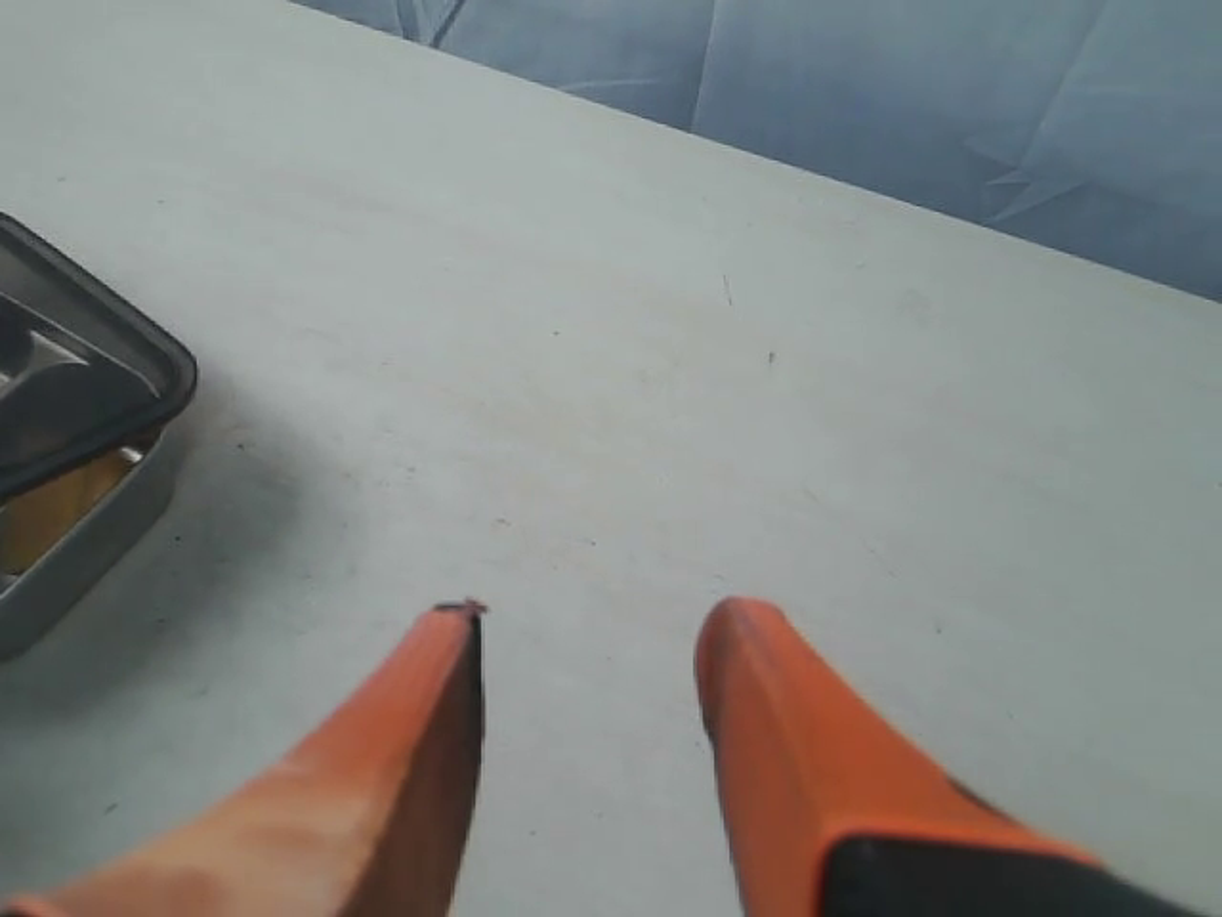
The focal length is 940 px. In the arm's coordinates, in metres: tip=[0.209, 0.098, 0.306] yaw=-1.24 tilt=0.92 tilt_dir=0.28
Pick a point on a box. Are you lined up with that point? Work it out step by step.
Box: pixel (75, 535)
Where the gripper would land if lowered straight down: (528, 908)
Gap right in the image ≈ -0.202 m
Gap up in the image ≈ 0.134 m
Image right, in the arm's axes = (cos(yaw), sin(yaw)) = (cos(-1.24), sin(-1.24)) = (0.325, -0.946)
Image up, in the arm's axes = (-sin(yaw), cos(yaw)) = (0.946, 0.325)
Move = gap right × image right + gap up × image up = -0.202 × (0.325, -0.946) + 0.134 × (0.946, 0.325) = (0.061, 0.235) m
Target = tip + move = (0.209, 0.098) + (0.061, 0.235) = (0.270, 0.333) m
Distance to move = √(0.061² + 0.235²) = 0.243 m
Lined up (within 0.02 m)? 0.243 ≥ 0.02, so no
